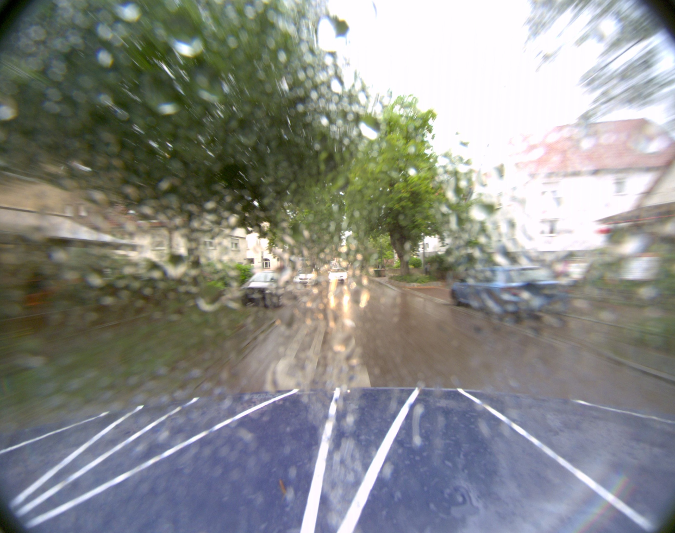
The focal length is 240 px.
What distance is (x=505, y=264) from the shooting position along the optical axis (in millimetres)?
18500

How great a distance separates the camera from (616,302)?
7.41 metres

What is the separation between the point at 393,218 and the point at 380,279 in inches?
580

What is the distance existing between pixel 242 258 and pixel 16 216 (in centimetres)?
1862

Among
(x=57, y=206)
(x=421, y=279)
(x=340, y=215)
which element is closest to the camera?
(x=57, y=206)

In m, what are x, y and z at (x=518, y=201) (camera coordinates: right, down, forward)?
(12.77, -4.81, 16.87)

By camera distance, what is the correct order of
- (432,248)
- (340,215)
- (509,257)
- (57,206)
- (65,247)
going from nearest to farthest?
1. (65,247)
2. (57,206)
3. (509,257)
4. (340,215)
5. (432,248)

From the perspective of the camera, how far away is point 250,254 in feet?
134

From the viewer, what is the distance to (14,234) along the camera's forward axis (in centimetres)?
597

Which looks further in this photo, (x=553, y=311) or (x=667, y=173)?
(x=667, y=173)

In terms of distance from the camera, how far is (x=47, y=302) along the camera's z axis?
5.76 meters

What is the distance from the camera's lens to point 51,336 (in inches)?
142

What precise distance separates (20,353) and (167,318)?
459 cm

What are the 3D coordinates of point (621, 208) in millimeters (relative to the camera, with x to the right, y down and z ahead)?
(18315, -3916, 15347)

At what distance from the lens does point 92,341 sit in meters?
4.26

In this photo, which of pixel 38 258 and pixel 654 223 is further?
pixel 654 223

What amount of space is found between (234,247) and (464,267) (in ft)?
70.3

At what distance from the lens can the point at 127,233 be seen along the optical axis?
1906 cm

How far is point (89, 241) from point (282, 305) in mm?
6648

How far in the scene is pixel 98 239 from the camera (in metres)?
8.30

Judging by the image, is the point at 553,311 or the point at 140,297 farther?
the point at 140,297

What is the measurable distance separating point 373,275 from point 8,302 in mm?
29938

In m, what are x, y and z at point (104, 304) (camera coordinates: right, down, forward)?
(-6.61, 1.01, 6.68)
